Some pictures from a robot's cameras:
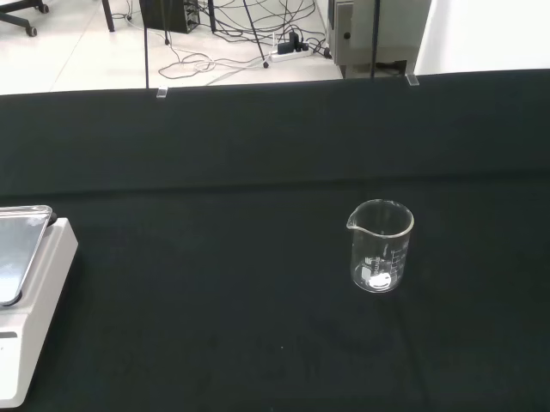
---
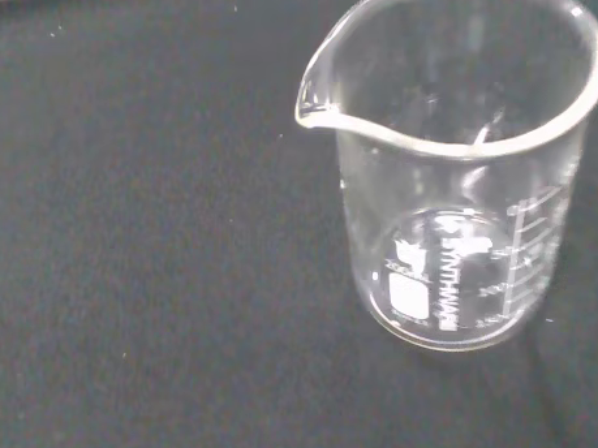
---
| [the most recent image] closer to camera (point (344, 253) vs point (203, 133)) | point (344, 253) |
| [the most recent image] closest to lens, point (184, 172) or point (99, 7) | point (184, 172) |
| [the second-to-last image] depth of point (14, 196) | 79.2 centimetres |
